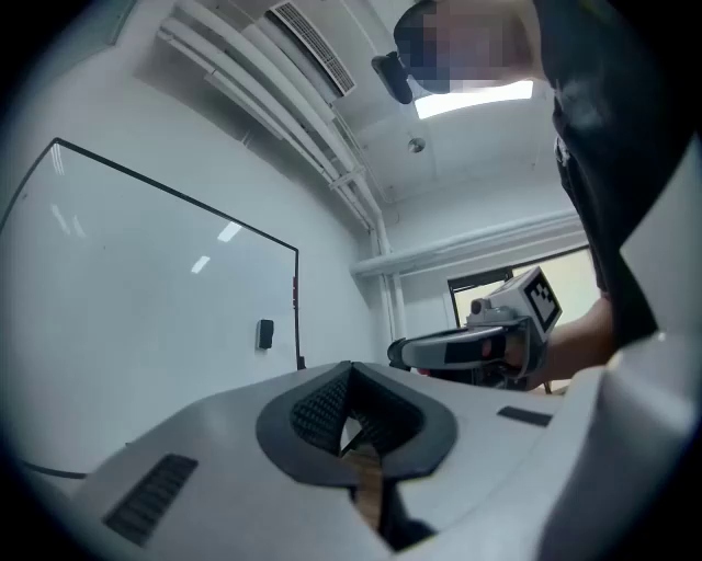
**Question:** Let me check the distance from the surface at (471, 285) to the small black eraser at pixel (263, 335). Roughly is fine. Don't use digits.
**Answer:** one hundred inches

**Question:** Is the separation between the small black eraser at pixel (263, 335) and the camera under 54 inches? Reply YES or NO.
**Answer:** YES

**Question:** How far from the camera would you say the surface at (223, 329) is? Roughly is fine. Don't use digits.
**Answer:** nineteen inches

